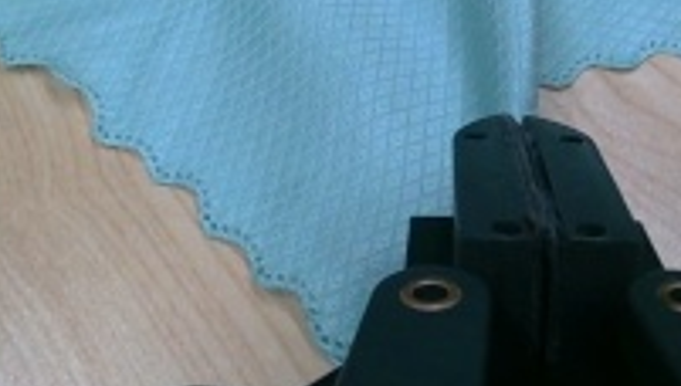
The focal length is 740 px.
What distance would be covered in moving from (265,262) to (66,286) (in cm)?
3.1

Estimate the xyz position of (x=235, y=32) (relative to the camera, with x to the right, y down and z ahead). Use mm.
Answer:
(-20, -31, 145)

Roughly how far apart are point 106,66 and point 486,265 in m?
0.097

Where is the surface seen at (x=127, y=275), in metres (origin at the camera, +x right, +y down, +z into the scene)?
(-0.033, 0.013, 0.125)

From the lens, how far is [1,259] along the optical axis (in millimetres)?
129

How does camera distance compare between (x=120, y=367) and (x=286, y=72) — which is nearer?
(x=120, y=367)

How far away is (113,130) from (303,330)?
52 mm

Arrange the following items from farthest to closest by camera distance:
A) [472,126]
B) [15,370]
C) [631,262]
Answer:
[15,370], [472,126], [631,262]

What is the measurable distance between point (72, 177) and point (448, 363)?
9.3 centimetres

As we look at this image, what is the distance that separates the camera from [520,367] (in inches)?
3.06

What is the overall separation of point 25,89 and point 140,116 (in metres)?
0.023

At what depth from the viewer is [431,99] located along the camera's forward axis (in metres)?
0.120

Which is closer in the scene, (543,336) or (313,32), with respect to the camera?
(543,336)

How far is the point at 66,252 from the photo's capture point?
5.05 inches

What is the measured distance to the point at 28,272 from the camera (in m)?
0.127

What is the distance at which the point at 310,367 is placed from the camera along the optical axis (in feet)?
0.369

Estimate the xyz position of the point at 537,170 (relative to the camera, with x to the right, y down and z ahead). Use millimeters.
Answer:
(24, -3, 89)

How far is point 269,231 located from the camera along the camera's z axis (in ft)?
0.412

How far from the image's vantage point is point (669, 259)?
0.376 ft

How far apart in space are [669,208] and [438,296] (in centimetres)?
6.5

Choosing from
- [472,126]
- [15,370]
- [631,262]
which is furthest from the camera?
[15,370]

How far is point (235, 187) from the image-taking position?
130 millimetres
